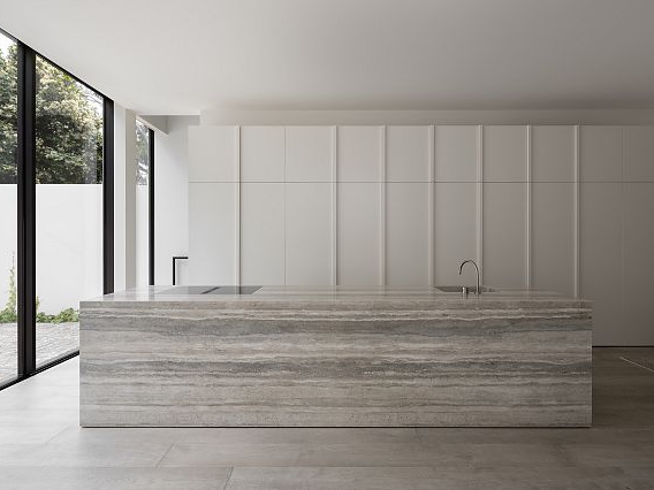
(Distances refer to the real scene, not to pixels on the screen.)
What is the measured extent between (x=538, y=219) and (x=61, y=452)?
4.99m

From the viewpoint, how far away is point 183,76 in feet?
17.8

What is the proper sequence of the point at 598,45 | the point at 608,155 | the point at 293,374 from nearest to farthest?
the point at 293,374, the point at 598,45, the point at 608,155

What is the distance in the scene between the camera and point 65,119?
5.41 metres

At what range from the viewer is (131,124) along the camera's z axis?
664 cm

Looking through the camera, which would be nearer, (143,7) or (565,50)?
(143,7)

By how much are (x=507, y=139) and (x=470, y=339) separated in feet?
11.0

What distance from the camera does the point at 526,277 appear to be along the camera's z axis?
20.6 ft

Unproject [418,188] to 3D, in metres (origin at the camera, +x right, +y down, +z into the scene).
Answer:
(0.97, -0.60, 6.27)

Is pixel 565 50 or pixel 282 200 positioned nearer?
pixel 565 50

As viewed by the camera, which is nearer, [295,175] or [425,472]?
[425,472]

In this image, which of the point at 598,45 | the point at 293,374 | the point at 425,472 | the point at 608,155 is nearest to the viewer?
the point at 425,472

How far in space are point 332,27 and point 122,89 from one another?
2.64 metres

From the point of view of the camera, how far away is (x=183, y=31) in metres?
4.27

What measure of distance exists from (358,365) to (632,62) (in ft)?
11.7

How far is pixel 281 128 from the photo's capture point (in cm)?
627

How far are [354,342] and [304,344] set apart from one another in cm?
30

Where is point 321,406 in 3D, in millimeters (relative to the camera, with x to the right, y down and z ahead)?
(-31, 966, 3552)

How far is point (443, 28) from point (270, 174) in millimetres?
2662

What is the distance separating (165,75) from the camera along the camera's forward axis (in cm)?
539

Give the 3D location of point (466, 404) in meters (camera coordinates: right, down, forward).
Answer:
(0.84, 0.95, 3.54)

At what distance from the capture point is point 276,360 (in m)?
3.56

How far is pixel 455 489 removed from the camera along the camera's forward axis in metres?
2.63
